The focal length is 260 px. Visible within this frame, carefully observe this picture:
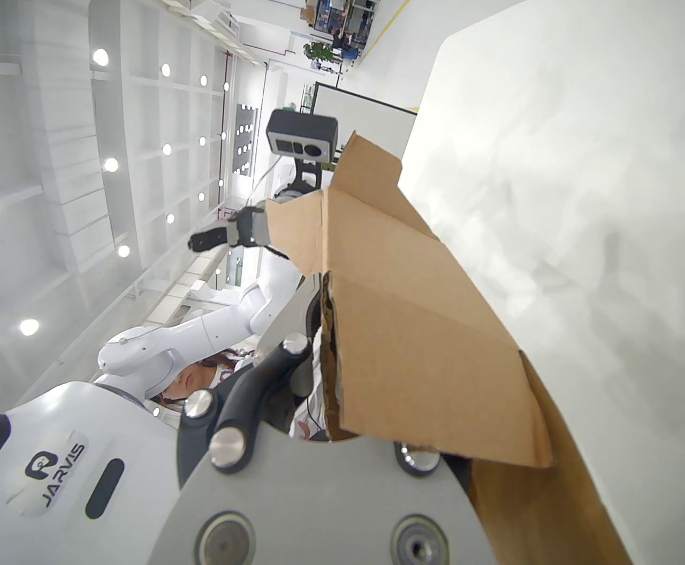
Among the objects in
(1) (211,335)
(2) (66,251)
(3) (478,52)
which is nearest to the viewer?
(3) (478,52)

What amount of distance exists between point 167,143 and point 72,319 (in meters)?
3.417

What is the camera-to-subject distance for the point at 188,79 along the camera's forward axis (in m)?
4.586

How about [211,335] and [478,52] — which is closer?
[478,52]

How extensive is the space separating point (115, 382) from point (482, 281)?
2.000ft

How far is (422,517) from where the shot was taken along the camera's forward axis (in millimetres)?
44

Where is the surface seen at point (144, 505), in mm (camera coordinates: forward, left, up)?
(293, 251, -313)

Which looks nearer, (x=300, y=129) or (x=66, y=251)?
(x=300, y=129)

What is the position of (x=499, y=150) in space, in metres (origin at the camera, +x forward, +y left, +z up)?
(0.275, -0.182, 0.131)

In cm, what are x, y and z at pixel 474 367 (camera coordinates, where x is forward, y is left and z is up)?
(7.7, -4.3, -3.1)

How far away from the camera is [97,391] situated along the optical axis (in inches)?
14.54

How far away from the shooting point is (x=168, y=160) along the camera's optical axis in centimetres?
475.3

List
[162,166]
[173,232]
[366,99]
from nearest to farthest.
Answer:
[366,99], [162,166], [173,232]

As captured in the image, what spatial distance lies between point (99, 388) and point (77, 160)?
488.8 cm

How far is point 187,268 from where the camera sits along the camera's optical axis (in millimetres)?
5658

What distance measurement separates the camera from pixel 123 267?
430.4 cm

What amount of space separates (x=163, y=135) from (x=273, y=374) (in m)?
5.936

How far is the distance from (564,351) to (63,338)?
5.439 metres

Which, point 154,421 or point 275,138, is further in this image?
point 154,421

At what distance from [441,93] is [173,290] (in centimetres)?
601.7

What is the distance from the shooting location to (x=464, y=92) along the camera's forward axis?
35.4 cm

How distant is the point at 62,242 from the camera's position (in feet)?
11.354

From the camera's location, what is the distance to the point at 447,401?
0.215 ft
